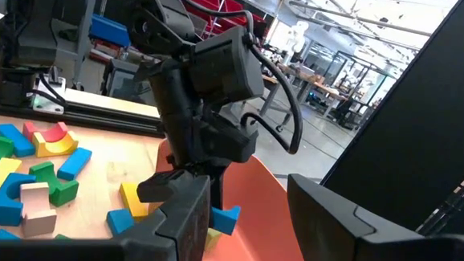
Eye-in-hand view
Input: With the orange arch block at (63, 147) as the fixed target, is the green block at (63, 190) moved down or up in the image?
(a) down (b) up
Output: (b)
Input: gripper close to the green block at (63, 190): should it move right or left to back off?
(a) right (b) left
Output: (a)
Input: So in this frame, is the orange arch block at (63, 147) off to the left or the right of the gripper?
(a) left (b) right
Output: (a)
